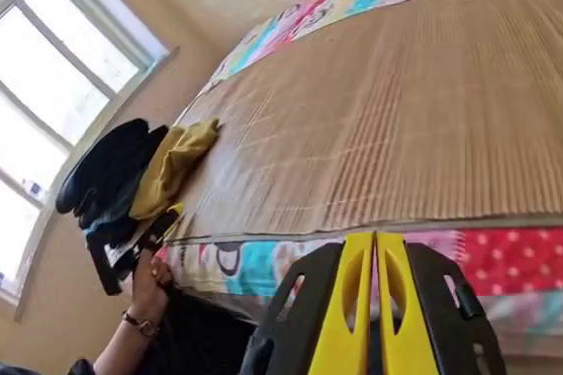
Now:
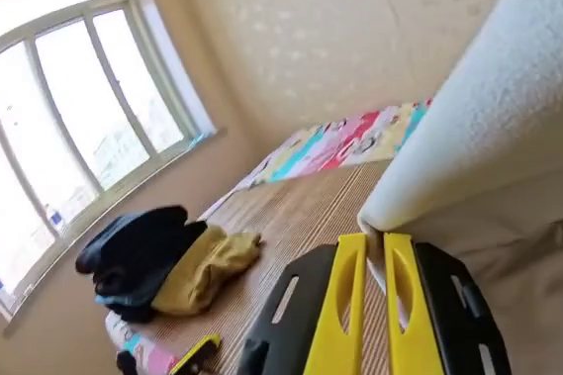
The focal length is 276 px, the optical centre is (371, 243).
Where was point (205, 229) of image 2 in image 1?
[167, 131]
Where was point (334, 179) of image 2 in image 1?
[286, 52]
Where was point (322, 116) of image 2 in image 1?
[274, 7]
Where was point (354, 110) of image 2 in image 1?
out of view
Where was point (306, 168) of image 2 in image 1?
[260, 55]
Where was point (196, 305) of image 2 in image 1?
[163, 195]
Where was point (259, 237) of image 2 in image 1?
[217, 122]
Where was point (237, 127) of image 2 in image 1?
[190, 41]
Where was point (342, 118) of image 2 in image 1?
[295, 3]
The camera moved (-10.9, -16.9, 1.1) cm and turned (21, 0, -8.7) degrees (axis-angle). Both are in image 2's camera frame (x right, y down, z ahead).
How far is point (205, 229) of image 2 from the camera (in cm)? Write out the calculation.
Same point in image 1: (167, 131)
Lens distortion: too large to triangulate
Depth ≈ 105.5 cm
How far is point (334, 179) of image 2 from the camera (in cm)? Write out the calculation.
Same point in image 1: (286, 52)
Lens distortion: too large to triangulate
Depth ≈ 124.3 cm
